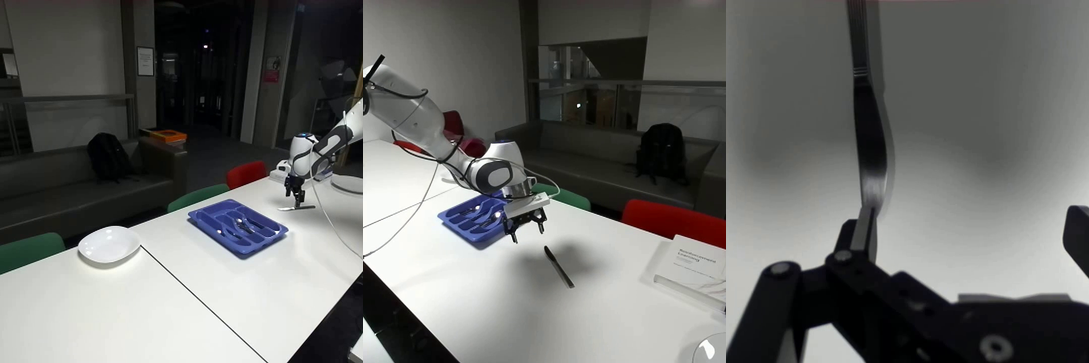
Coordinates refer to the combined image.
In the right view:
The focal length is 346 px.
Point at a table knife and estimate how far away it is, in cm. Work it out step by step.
Pixel: (870, 137)
Opposite edges: (854, 108), (884, 105)
Size in pixels = √((884 - 854)² + (108 - 105)²) = 30 px
Physical size ≈ 1.9 cm
Distance from the camera = focal length × physical size / size in pixels = 346 × 1.9 / 30 = 21.9 cm
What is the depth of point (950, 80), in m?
0.217
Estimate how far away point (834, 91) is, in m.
0.229
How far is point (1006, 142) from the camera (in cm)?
22.1
